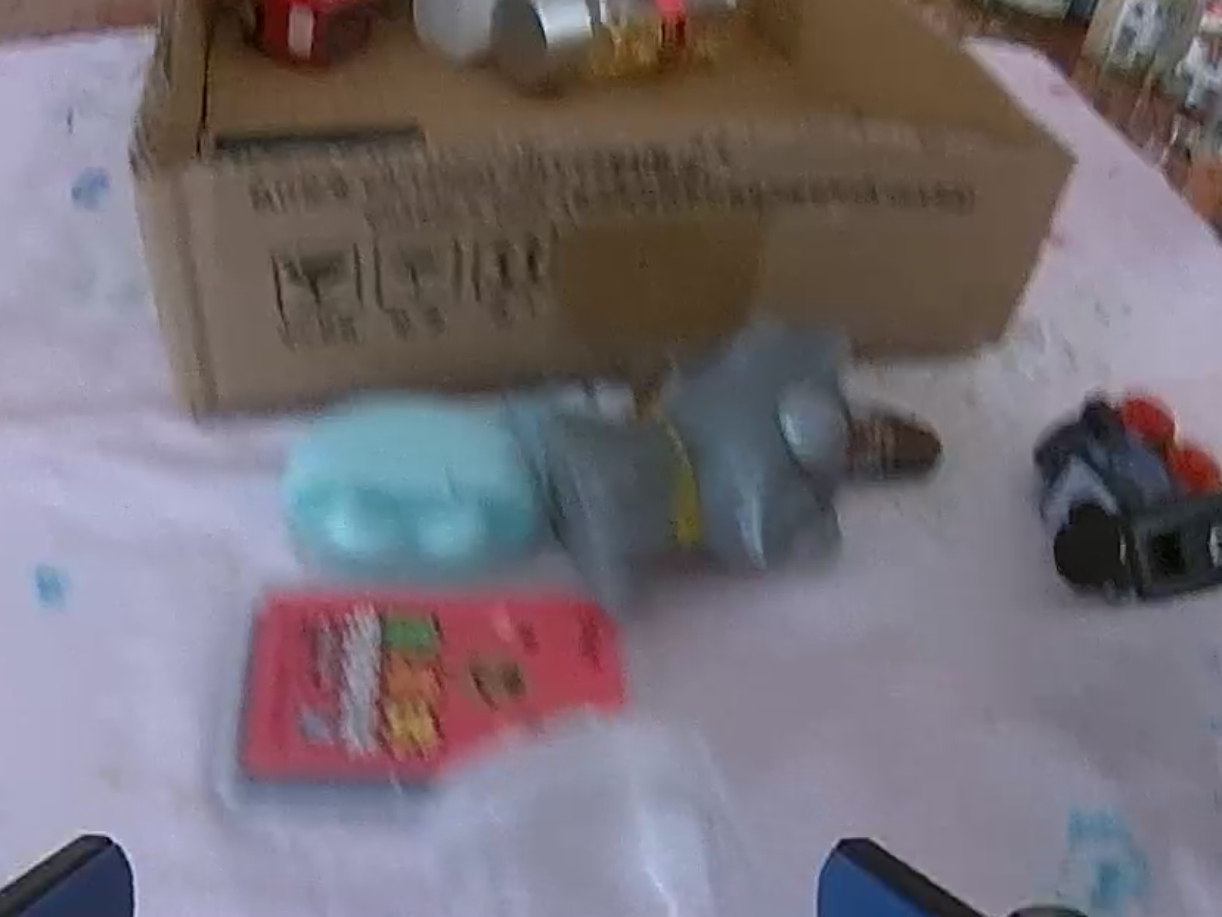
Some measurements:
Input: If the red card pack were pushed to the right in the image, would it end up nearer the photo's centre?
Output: yes
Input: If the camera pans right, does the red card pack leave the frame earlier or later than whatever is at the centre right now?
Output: earlier
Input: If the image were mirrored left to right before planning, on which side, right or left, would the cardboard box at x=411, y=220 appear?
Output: right
